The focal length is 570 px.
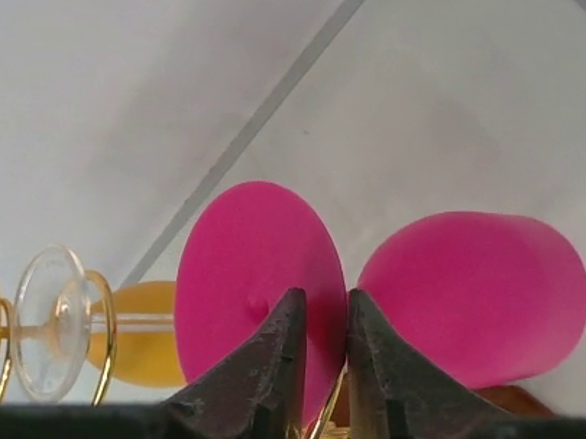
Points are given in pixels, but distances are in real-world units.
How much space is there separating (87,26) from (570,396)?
458 mm

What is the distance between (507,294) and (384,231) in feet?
0.84

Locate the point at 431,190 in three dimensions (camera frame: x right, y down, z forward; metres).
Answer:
(0.111, -0.023, 0.446)

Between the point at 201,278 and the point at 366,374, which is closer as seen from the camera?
the point at 366,374

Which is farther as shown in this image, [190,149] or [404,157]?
[190,149]

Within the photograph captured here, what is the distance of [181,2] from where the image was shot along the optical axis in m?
0.49

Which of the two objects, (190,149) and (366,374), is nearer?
(366,374)

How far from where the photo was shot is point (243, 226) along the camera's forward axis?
16.9 centimetres

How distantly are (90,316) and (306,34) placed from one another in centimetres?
41.1

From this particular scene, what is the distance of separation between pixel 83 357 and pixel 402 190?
30.0 centimetres

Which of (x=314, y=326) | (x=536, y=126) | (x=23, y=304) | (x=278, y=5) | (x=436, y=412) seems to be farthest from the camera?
(x=278, y=5)

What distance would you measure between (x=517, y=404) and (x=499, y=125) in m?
0.20

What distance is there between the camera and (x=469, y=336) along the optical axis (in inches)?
8.22

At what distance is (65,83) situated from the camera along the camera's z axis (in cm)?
50.7

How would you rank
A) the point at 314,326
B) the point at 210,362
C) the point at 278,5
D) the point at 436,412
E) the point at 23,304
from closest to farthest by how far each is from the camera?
the point at 436,412
the point at 314,326
the point at 210,362
the point at 23,304
the point at 278,5

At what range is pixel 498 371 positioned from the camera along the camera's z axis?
22.4cm

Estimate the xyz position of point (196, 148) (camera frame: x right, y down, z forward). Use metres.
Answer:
(-0.105, -0.077, 0.631)

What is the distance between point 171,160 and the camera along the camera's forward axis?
63.0 centimetres

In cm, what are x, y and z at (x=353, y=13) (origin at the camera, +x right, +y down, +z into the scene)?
(5.8, -19.2, 53.1)

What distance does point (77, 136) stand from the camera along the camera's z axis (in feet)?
1.82

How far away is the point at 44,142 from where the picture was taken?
0.55 meters

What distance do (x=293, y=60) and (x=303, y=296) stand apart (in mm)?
487

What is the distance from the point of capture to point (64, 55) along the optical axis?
48.8 centimetres
